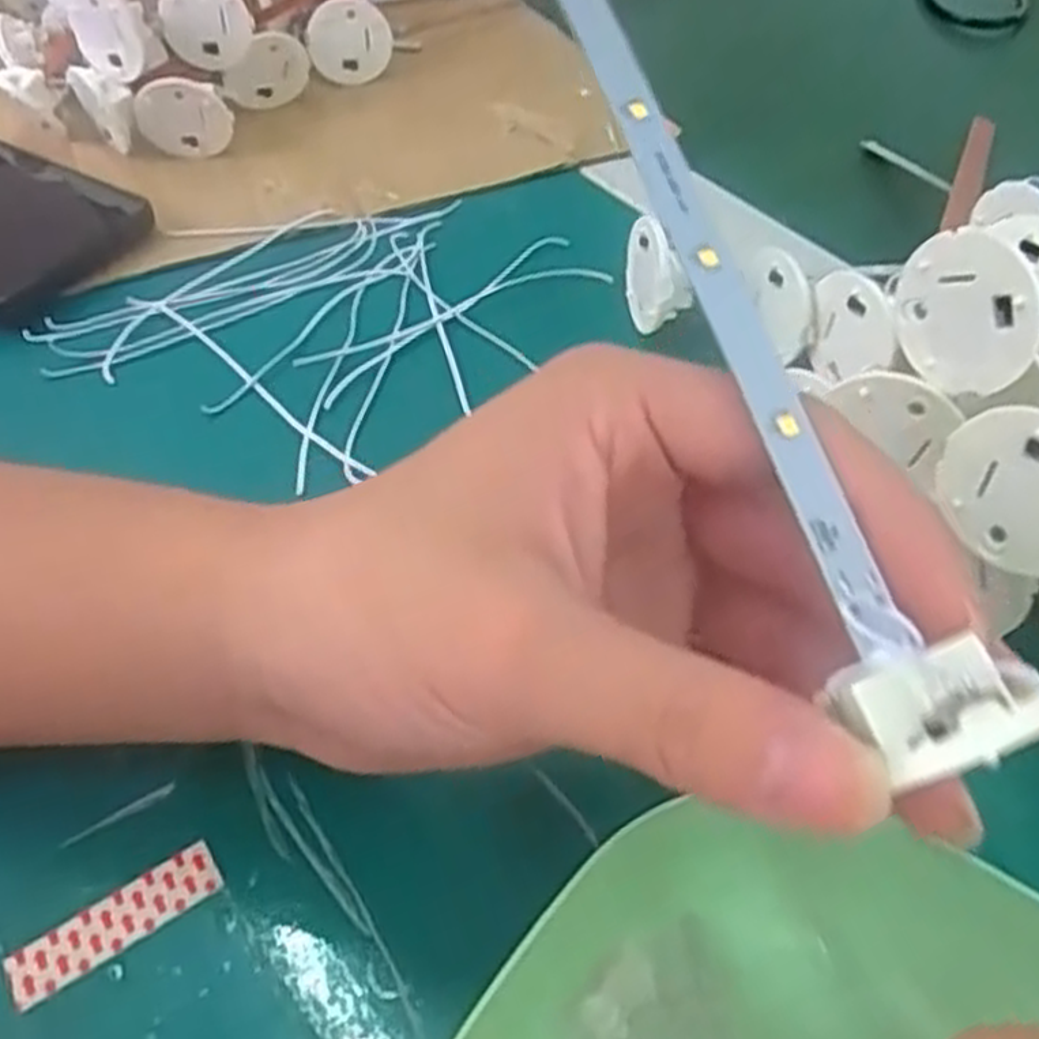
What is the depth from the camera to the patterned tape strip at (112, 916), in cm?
22.3
